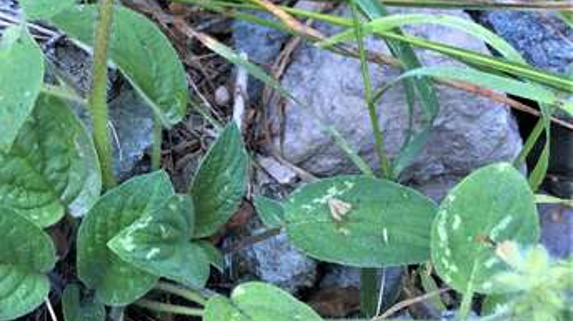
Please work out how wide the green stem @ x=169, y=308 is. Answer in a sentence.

That'd be about 0.1 in.

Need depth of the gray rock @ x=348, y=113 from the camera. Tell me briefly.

Depth: 18.0 in.

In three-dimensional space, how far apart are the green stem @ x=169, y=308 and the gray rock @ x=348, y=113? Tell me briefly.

Roughly 3.5 in in a straight line.

